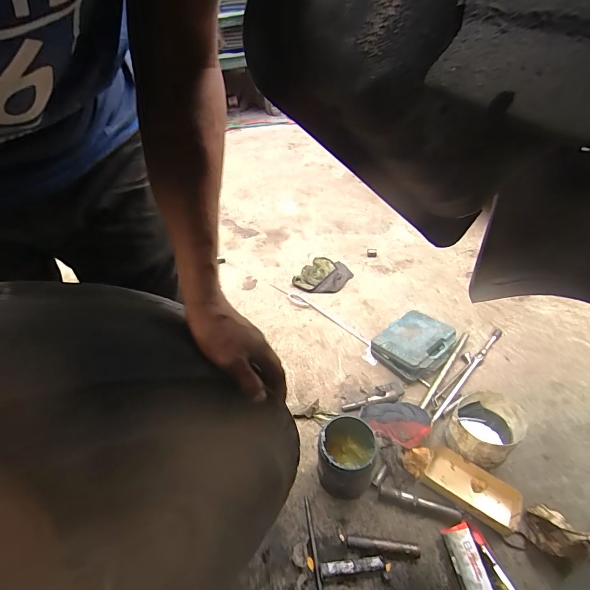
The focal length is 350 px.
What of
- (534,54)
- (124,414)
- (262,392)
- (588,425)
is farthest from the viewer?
(588,425)

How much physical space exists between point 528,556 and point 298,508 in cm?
51.0

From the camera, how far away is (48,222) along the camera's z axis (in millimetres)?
425

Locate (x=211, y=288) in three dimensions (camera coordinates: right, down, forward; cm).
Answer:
(-8.6, -0.7, 36.7)

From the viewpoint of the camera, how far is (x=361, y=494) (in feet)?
2.847

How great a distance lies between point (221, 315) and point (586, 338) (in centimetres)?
141.1

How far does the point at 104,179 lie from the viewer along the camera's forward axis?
0.428 m

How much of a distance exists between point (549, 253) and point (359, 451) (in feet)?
1.981

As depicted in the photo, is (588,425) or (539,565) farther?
(588,425)

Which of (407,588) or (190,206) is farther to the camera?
(407,588)

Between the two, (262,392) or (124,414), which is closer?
(124,414)

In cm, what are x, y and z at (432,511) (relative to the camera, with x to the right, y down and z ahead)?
(32.2, 51.0, 83.3)

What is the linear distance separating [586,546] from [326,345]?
764mm

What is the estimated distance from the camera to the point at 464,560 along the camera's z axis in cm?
75.7

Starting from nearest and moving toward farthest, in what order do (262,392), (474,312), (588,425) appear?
(262,392), (588,425), (474,312)

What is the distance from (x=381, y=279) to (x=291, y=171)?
103.1 centimetres

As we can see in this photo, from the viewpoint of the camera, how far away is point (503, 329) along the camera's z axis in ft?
4.185

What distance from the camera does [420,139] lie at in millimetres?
275

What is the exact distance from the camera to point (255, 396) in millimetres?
392

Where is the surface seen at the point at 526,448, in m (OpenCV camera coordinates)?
(0.639, 0.423, 0.978)

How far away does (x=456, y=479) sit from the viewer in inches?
34.98

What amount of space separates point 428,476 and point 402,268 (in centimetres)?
81.5

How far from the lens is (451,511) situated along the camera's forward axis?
0.825 meters
